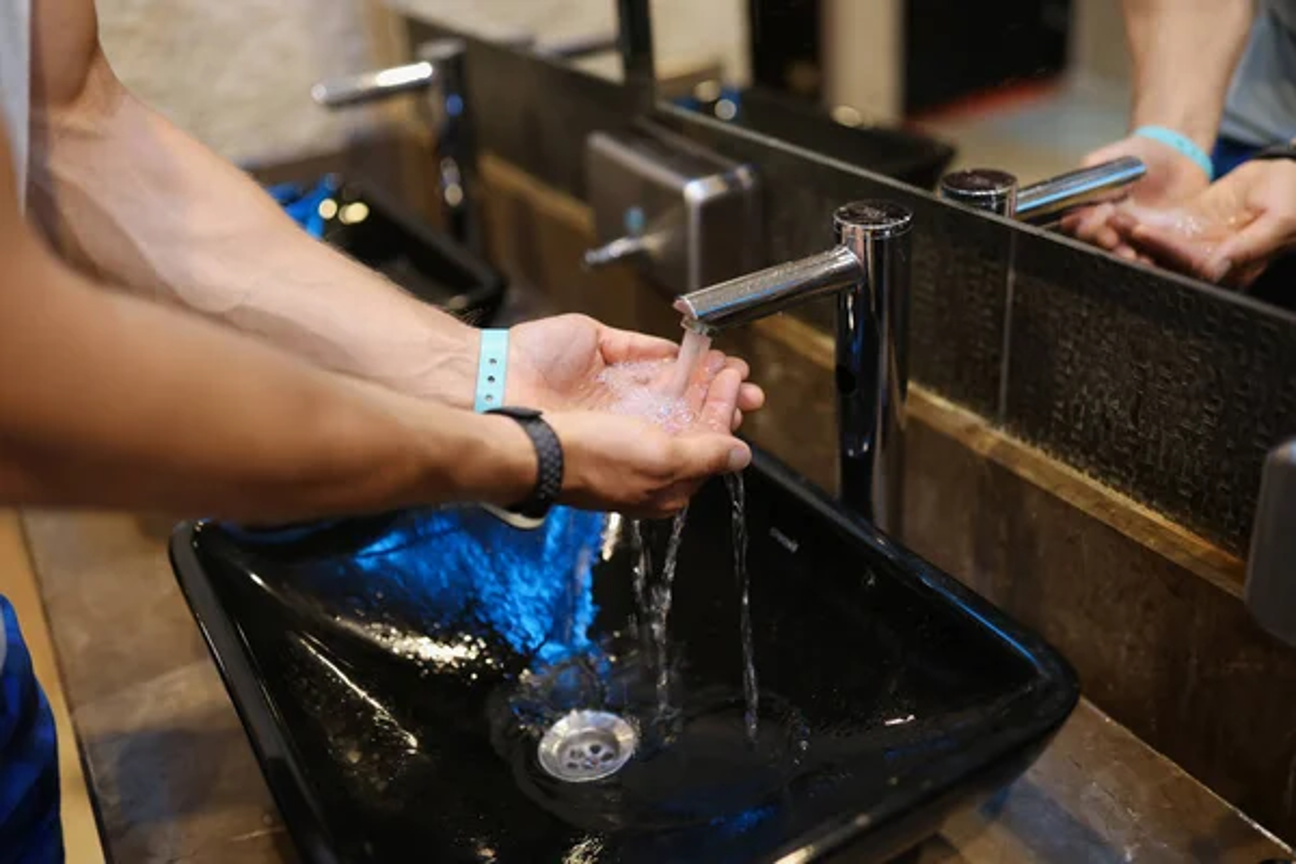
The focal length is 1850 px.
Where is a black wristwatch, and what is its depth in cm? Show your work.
Pixel: (543, 463)
Edges: (530, 409), (543, 519)
Size in the image = √((543 − 530)² + (519 − 409)²) = 111 px
True size ≈ 6.8 cm
Distance from the camera = focal length × true size / size in the image = 1850 × 6.8 / 111 = 113.3 cm
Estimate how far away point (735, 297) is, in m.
1.223
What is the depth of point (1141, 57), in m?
1.493
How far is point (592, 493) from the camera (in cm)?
116.4
